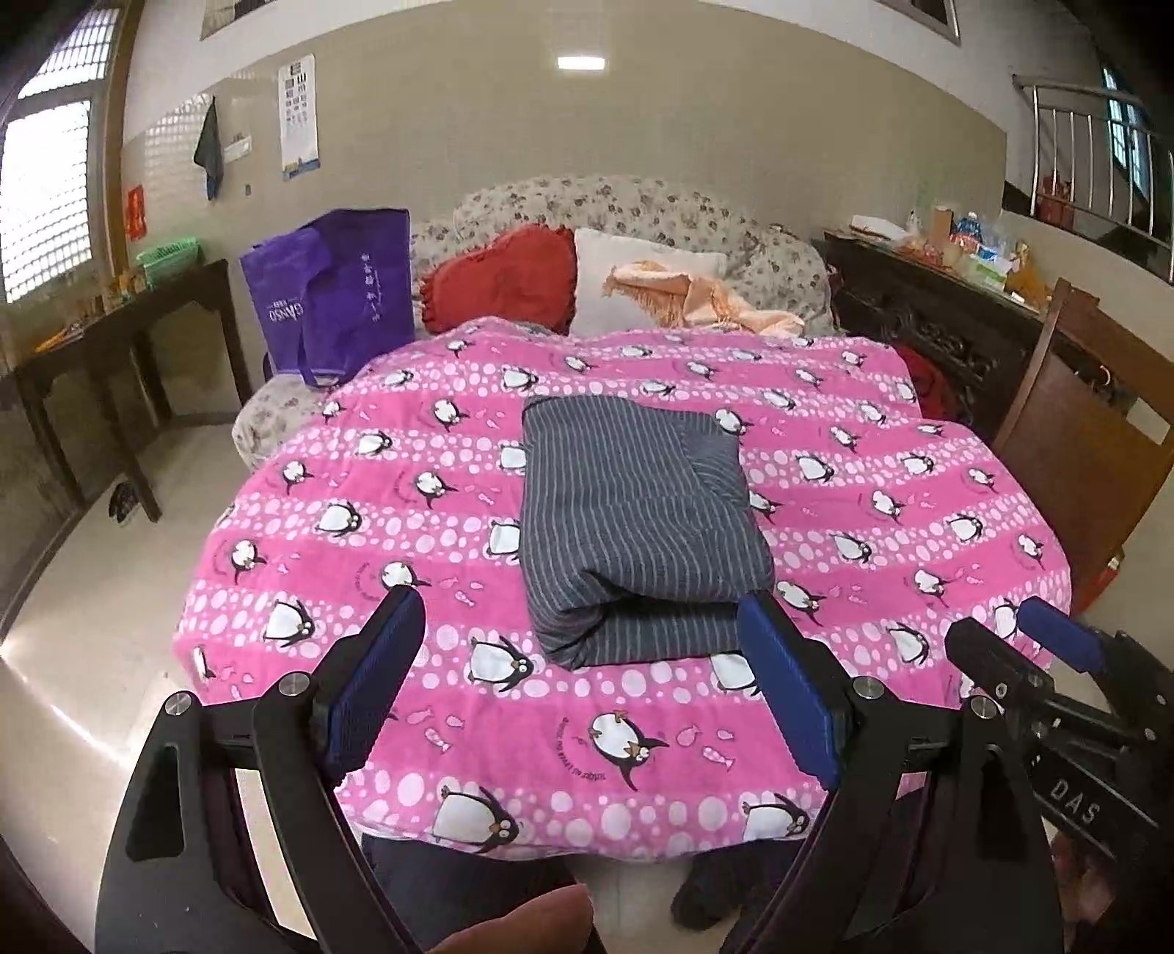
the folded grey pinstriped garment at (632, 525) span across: 19.2 cm
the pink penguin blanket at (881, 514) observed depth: 48.3 cm
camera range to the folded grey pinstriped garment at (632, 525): 34.4 cm
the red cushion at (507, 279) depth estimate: 103.8 cm
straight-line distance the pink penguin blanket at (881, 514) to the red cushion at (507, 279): 95.8 cm
